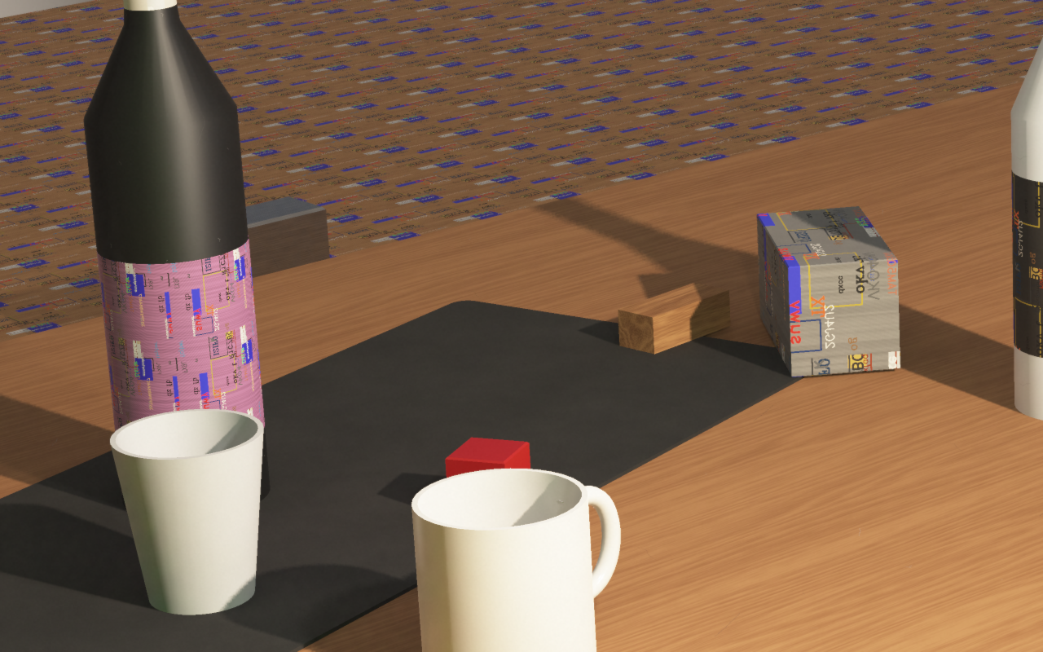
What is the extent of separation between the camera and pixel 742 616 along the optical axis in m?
1.629

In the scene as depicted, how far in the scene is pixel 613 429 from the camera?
1.922 metres

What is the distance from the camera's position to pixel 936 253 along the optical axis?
7.422 ft

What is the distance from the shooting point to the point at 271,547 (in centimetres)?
176.0

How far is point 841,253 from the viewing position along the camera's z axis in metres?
2.000

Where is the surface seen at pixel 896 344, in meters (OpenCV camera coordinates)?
(0.241, 0.012, 1.997)

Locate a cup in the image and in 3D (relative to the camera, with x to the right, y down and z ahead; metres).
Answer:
[193,505], at (-0.173, 0.095, 1.643)

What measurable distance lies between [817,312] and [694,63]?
3845 mm

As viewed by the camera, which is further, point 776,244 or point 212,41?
point 212,41

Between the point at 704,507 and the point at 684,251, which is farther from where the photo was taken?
the point at 684,251

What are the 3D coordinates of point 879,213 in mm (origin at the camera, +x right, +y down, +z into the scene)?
(273, -85, 2374)

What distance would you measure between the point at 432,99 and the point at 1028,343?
3793 mm

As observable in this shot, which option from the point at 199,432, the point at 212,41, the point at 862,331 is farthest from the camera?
the point at 212,41

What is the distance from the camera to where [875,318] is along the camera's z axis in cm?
199.0

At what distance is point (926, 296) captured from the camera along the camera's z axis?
2.161 m

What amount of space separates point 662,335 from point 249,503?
18.72 inches

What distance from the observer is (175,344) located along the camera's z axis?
177.9cm

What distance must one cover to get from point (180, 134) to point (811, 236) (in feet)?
1.589

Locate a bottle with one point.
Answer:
[171,227]
